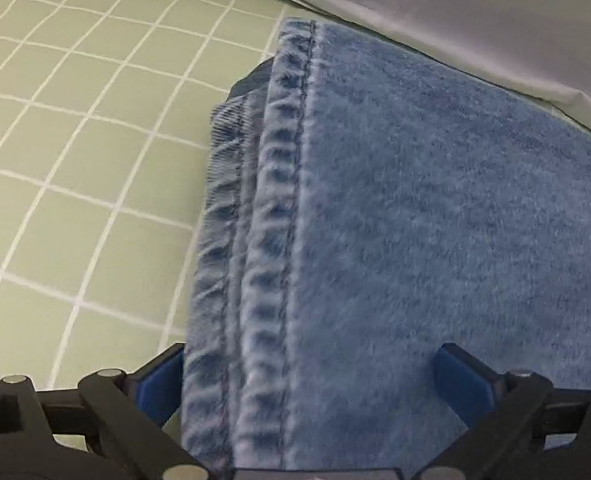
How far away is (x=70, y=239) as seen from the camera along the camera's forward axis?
16.9cm

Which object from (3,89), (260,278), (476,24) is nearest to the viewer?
(260,278)

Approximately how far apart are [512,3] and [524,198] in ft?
0.687

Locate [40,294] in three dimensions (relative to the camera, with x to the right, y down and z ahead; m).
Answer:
(-0.104, 0.022, 0.154)

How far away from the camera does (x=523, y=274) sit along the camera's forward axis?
0.522 ft

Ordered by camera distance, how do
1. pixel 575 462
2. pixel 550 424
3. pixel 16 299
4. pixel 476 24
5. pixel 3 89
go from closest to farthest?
pixel 575 462 → pixel 550 424 → pixel 16 299 → pixel 3 89 → pixel 476 24

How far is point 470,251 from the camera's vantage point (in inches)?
6.08

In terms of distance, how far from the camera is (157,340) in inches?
6.32

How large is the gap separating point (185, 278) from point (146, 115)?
9.5 cm

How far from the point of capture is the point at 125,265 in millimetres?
171

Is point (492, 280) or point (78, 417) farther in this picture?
point (492, 280)

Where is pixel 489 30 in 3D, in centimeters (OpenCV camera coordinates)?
(15.9, -17.3, 30.0)

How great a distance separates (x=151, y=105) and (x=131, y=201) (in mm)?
62

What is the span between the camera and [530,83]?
0.325 metres

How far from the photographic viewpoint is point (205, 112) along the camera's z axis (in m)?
0.222

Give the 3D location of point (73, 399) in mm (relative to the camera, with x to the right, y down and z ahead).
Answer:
(-51, 37, 86)

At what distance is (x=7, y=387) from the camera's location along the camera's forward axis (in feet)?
0.262

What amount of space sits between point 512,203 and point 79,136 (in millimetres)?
207

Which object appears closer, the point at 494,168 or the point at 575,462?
the point at 575,462

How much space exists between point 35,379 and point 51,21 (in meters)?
0.226

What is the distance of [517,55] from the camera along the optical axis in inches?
12.35
